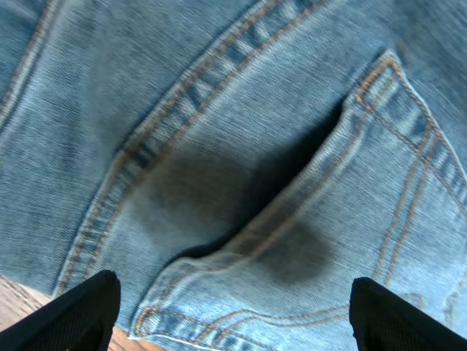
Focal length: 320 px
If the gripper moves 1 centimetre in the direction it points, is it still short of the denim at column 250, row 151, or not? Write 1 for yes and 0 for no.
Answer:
1
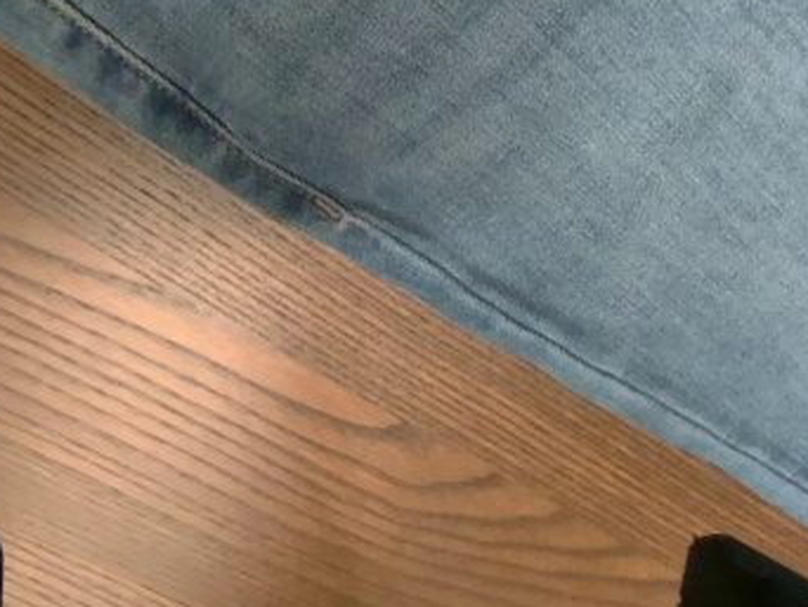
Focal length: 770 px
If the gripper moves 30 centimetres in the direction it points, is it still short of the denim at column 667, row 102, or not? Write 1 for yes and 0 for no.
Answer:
0
